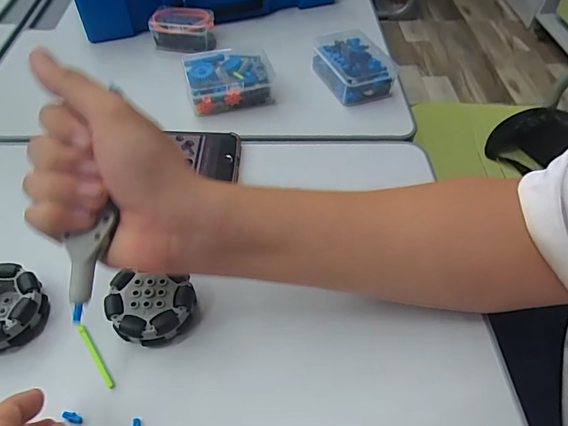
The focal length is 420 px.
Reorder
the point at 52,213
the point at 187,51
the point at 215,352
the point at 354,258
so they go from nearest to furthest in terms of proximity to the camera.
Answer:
1. the point at 52,213
2. the point at 354,258
3. the point at 215,352
4. the point at 187,51

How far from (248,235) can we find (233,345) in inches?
3.80

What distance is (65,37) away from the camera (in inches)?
21.25

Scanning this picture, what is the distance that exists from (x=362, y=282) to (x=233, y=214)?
0.319 ft

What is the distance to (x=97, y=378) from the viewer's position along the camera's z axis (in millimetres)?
269

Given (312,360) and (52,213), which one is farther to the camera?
(312,360)

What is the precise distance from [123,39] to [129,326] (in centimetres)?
42.4

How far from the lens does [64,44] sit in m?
0.54

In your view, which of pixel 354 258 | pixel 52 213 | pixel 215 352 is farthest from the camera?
pixel 215 352

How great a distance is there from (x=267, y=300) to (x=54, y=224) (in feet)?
0.51

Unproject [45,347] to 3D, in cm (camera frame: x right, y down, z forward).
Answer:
(-17.0, 9.5, 28.4)

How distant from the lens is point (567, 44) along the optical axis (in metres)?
1.68

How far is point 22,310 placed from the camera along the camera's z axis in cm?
27.5

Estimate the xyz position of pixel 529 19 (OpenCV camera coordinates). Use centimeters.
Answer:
(97.0, -76.1, 173.1)

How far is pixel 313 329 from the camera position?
0.30 meters

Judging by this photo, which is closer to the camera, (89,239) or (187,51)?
(89,239)

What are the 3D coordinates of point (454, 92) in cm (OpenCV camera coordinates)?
(61.1, -43.1, 155.0)

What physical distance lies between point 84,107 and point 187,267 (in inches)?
4.21

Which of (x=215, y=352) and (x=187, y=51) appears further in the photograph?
(x=187, y=51)

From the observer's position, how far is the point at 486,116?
0.92 metres

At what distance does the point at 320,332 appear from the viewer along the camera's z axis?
0.30 meters

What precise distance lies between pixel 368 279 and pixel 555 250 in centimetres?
12.4

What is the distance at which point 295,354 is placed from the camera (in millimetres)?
291
